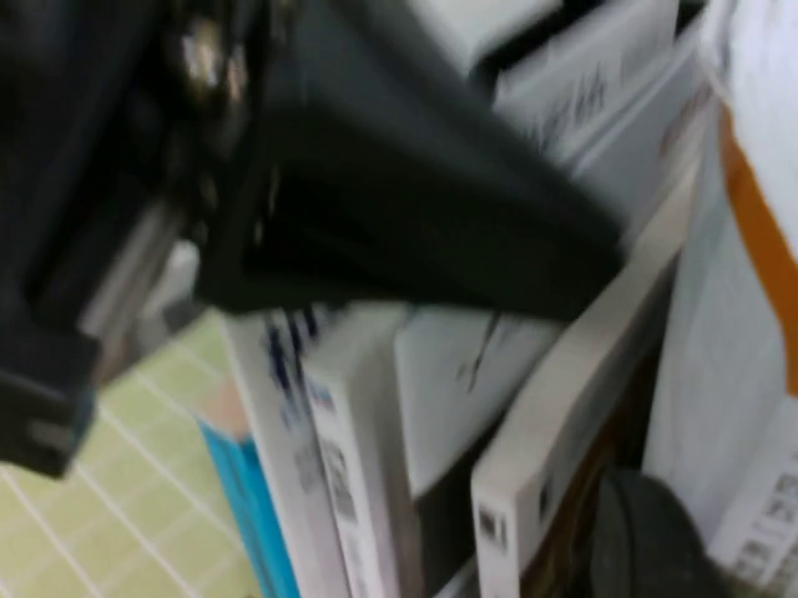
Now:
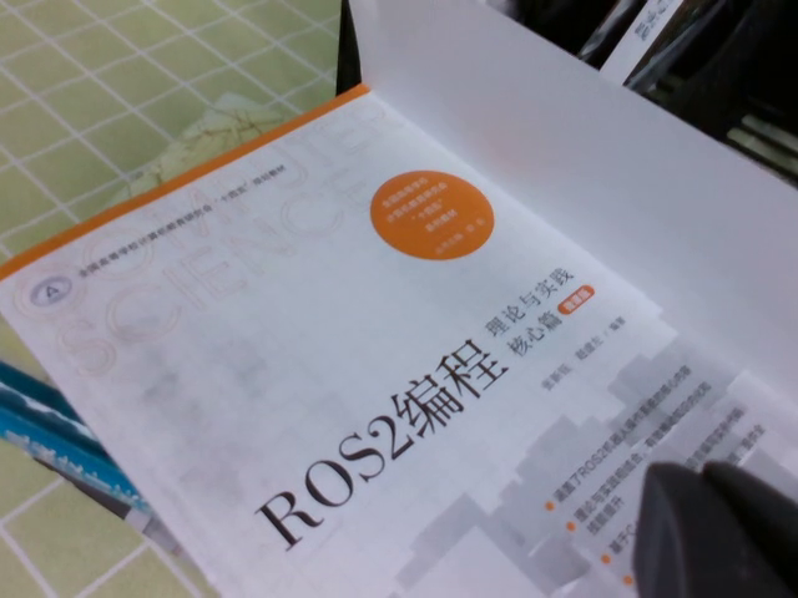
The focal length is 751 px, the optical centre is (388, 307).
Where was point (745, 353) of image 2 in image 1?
out of view
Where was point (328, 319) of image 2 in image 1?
out of view
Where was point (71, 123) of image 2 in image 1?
out of view
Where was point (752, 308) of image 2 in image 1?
out of view
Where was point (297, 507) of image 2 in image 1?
out of view
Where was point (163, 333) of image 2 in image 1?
out of view
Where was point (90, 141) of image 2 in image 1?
out of view
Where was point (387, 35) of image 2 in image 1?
out of view
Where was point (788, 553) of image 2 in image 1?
on the gripper
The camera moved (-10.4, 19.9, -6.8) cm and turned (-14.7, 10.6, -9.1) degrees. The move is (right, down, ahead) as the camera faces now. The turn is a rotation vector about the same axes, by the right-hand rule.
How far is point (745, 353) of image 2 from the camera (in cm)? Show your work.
Match in image 1: out of view, so can't triangulate
Depth ≈ 26.5 cm
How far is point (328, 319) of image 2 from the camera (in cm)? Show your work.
Match in image 1: out of view, so can't triangulate
Depth ≈ 26.6 cm
